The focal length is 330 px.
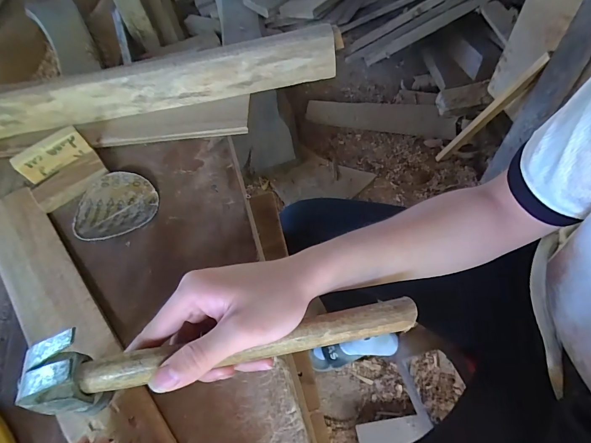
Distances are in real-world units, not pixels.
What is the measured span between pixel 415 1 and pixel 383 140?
2.090ft

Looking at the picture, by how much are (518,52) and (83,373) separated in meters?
1.111

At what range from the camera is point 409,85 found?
1.445 meters

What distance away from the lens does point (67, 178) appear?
37.8cm

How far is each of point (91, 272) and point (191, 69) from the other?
10.47 inches

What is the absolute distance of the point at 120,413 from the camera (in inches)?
10.07

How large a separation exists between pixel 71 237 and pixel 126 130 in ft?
0.507

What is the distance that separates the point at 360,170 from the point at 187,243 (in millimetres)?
1018

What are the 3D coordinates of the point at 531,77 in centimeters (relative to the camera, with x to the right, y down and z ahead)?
(60.3, -36.7, 83.2)

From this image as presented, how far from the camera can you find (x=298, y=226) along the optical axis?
21.85 inches

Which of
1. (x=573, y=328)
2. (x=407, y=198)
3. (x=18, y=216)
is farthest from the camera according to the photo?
(x=407, y=198)

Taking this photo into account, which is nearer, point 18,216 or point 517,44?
point 18,216

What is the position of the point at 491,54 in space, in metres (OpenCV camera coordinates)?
(0.743, -0.635, 1.241)

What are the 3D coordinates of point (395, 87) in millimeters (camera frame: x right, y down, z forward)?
(448, -601, 1468)

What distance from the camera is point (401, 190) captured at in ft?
3.949

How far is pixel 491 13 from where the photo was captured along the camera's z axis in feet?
3.832

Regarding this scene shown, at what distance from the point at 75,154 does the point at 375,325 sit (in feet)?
1.272

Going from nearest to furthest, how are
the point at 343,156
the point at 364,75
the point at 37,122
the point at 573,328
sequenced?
the point at 573,328
the point at 37,122
the point at 343,156
the point at 364,75

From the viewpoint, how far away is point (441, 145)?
4.218ft

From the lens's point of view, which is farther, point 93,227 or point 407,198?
point 407,198

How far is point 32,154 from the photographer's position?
366mm

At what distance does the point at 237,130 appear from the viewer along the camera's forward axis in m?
0.404

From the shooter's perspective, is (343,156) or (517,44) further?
(343,156)
